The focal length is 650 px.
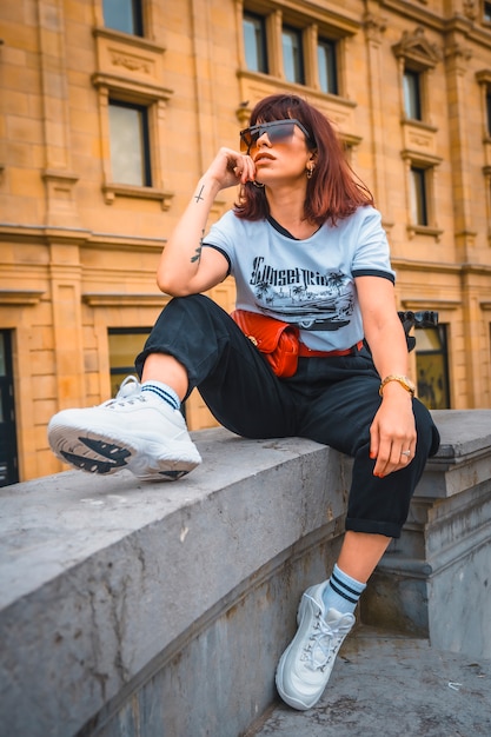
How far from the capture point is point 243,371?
2.13 metres

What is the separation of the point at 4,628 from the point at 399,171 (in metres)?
16.4

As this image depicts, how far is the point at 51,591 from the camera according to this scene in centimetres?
96

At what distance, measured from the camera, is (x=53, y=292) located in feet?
32.7

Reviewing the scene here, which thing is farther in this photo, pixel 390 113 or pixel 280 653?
pixel 390 113

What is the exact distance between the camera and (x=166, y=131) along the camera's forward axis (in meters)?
11.4

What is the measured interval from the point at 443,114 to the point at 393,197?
354cm

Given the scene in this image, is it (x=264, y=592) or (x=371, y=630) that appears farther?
(x=371, y=630)

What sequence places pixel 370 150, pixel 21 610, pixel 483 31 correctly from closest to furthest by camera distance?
pixel 21 610 → pixel 370 150 → pixel 483 31

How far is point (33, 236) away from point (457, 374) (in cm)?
1158

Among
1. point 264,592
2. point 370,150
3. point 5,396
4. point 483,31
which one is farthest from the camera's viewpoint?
point 483,31

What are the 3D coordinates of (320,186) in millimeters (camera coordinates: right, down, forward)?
(270, -651, 2309)

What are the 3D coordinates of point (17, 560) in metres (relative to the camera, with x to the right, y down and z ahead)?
(-0.38, 0.32, 1.06)

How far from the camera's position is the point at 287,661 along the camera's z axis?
70.8 inches

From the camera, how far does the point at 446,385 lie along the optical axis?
16984 mm

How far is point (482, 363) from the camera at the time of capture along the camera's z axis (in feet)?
57.4

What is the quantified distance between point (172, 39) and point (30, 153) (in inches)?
145

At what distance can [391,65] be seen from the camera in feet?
51.5

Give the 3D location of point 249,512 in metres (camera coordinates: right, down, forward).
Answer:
(0.01, 0.36, 1.62)

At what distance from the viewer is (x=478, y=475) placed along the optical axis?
2.40 m

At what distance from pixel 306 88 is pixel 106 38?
4.62 metres

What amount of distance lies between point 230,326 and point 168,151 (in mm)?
10182
